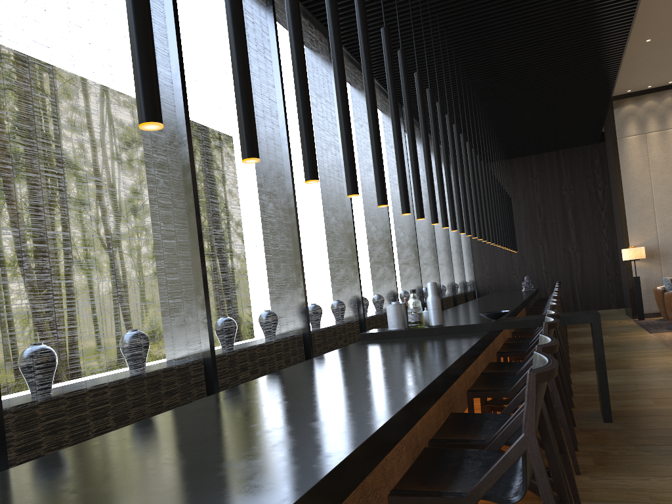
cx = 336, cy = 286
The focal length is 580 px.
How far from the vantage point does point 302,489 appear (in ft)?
4.04

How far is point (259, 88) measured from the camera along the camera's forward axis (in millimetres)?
4781

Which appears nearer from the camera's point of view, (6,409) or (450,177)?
(6,409)

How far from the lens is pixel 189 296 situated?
3.58 metres

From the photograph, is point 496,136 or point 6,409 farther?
point 496,136

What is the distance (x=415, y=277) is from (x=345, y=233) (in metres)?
3.05

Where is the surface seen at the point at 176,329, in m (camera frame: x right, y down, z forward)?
(-1.02, 0.27, 3.71)

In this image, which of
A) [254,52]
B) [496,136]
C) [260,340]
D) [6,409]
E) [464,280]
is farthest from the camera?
[464,280]

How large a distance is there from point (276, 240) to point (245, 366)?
1.38 m

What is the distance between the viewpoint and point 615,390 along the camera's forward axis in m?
5.02

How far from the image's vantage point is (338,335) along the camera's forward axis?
585 centimetres

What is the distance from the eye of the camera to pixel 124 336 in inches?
126

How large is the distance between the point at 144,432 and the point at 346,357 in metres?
1.78

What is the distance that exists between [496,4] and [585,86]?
384cm

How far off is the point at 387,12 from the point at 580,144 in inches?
363

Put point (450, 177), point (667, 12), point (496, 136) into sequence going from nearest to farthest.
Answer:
point (450, 177), point (667, 12), point (496, 136)

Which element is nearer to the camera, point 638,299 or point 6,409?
point 6,409

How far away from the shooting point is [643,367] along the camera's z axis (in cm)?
593

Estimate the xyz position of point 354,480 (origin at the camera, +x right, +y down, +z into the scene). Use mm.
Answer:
(46, 489, 1467)

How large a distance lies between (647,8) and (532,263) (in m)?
7.73

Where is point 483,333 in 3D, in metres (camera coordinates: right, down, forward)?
(1.05, 0.34, 4.16)

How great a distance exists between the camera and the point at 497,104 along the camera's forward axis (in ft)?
31.9

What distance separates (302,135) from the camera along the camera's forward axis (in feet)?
7.88
